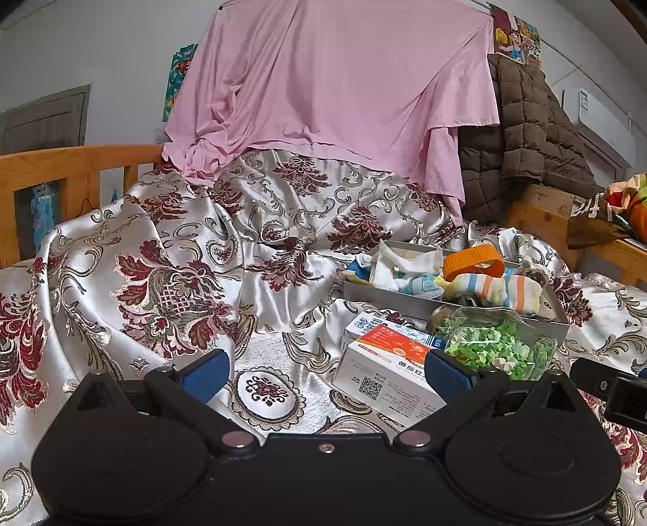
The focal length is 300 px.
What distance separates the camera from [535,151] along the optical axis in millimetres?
670

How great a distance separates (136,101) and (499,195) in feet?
5.019

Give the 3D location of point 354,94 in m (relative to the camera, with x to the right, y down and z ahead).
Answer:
(0.108, -0.735, 1.039)

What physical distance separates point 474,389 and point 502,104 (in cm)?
104.7

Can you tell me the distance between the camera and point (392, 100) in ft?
3.472

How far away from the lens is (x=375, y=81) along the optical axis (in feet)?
3.366

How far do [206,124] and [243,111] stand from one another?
0.530 feet

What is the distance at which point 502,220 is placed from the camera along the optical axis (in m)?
0.846

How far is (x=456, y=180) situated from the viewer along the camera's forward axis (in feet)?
2.853

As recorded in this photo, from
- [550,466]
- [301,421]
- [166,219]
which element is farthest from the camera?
[166,219]

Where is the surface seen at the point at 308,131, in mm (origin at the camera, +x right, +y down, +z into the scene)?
(-66, -527, 988)

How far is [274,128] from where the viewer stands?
1044 millimetres

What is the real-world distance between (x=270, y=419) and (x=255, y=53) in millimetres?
1290

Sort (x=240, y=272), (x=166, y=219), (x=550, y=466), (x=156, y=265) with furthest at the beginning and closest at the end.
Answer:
1. (x=166, y=219)
2. (x=240, y=272)
3. (x=156, y=265)
4. (x=550, y=466)

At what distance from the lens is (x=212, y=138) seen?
0.948 meters

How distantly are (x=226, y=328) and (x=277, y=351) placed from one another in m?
0.055

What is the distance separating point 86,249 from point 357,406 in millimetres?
324

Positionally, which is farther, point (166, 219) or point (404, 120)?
point (404, 120)

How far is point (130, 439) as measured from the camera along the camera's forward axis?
5.0 cm

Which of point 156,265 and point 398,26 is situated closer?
point 156,265

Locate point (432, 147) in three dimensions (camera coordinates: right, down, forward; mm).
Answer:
(342, -428, 879)

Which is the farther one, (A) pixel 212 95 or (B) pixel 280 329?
(A) pixel 212 95

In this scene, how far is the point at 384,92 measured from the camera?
3.429 ft
